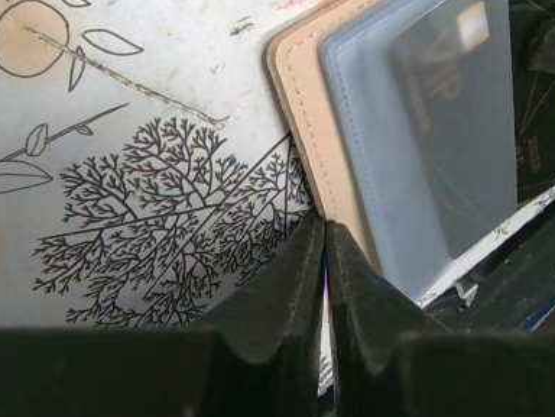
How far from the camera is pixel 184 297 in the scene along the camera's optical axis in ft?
0.449

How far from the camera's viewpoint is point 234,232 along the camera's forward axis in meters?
0.136

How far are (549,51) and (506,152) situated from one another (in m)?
0.036

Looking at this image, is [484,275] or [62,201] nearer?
[62,201]

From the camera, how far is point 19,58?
92 millimetres

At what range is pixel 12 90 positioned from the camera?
9.4 cm

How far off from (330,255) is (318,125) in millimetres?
29

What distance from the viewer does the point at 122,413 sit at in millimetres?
34

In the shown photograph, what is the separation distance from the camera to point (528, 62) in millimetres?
152

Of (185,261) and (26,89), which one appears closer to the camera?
(26,89)

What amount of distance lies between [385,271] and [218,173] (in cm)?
4.4

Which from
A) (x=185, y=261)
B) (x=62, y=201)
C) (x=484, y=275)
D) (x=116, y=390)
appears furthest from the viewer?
(x=484, y=275)

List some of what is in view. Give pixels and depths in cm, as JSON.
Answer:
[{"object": "pocket", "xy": [457, 109], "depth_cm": 14.9}]

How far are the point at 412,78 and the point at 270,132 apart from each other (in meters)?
0.038

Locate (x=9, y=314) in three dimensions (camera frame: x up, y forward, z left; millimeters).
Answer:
(-20, 113, 50)

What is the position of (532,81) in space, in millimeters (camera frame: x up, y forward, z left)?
(38, 161, -76)

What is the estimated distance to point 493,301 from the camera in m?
0.253

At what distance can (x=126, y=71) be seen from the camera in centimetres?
10.3
